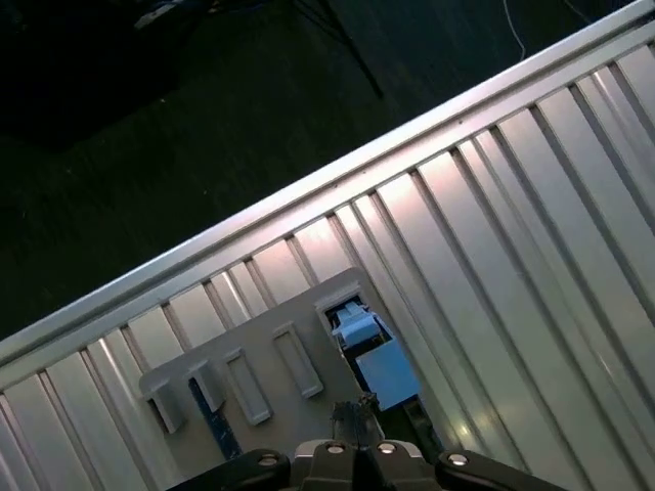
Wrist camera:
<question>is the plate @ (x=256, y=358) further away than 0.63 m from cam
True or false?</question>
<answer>False</answer>
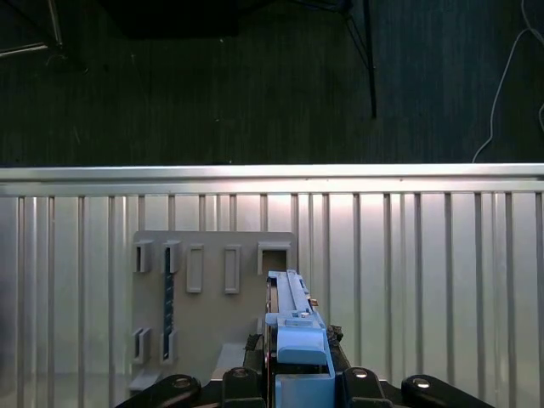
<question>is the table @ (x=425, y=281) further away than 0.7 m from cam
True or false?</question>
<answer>False</answer>
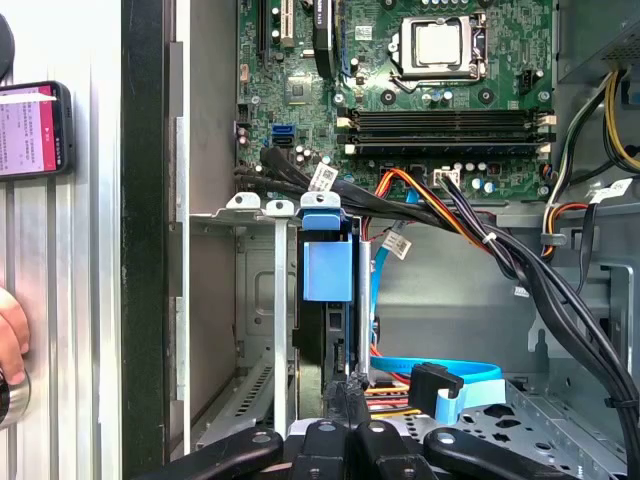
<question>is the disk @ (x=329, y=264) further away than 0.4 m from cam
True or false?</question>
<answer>False</answer>
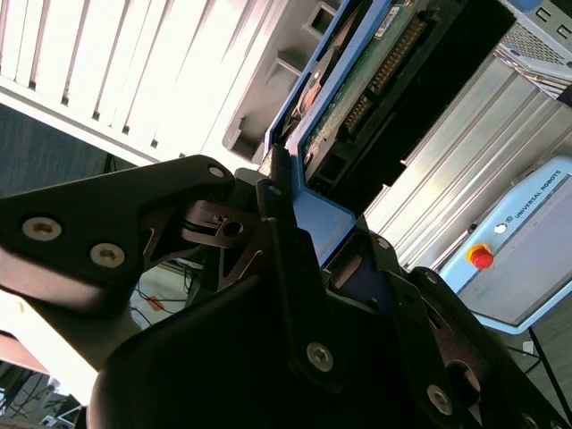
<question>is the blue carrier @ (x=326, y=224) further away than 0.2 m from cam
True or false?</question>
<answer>False</answer>
